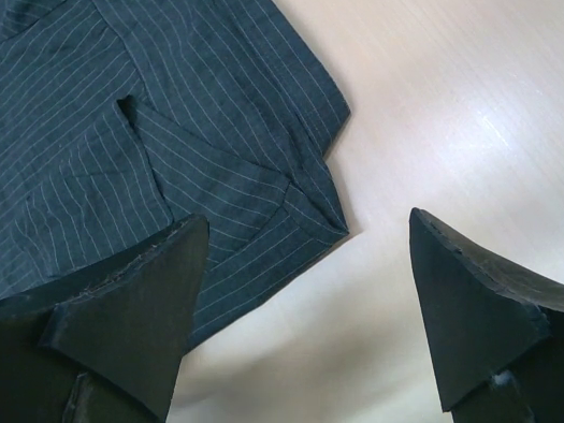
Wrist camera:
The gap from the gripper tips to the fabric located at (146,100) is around 27.8 cm.
